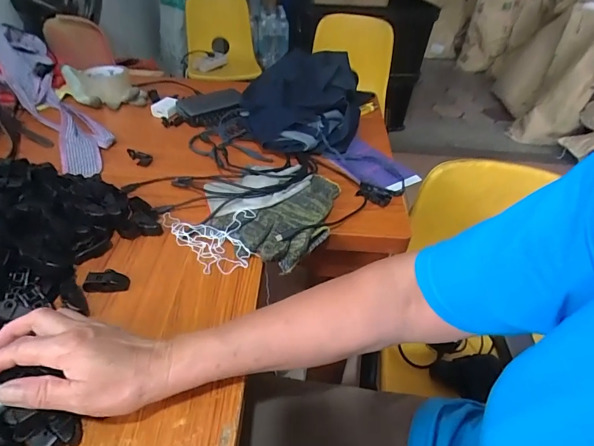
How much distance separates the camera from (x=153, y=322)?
41.0cm

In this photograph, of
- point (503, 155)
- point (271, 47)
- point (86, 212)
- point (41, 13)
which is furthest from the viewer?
point (271, 47)

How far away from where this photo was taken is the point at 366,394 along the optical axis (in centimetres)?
47.2

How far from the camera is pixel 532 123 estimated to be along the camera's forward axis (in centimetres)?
226.4

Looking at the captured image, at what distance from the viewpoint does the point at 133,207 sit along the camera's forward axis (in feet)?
1.660

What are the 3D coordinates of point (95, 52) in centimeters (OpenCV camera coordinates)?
(-65.1, -55.0, 123.3)

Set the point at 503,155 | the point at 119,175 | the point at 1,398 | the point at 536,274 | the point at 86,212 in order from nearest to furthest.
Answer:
the point at 536,274
the point at 1,398
the point at 86,212
the point at 119,175
the point at 503,155

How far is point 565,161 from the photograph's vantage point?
2.016 meters

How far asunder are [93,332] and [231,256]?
0.613 ft

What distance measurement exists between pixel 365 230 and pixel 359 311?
20.1 centimetres

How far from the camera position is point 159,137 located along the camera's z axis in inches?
26.60

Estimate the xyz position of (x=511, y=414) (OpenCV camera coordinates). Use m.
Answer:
(0.140, 0.125, 0.250)

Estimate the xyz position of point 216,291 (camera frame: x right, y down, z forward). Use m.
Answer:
(-0.093, 0.079, 0.441)

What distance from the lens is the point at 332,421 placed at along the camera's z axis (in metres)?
0.429

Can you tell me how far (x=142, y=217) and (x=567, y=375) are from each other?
0.451 meters

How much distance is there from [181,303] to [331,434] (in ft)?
0.716

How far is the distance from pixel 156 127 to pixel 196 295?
1.309 ft

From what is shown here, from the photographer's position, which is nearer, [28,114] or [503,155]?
[28,114]

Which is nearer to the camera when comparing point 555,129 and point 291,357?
point 291,357

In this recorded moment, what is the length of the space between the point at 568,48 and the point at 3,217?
2737 millimetres

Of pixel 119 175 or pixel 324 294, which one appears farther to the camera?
pixel 119 175

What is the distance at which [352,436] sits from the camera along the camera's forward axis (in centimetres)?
41.6

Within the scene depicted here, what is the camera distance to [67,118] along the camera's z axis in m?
0.678
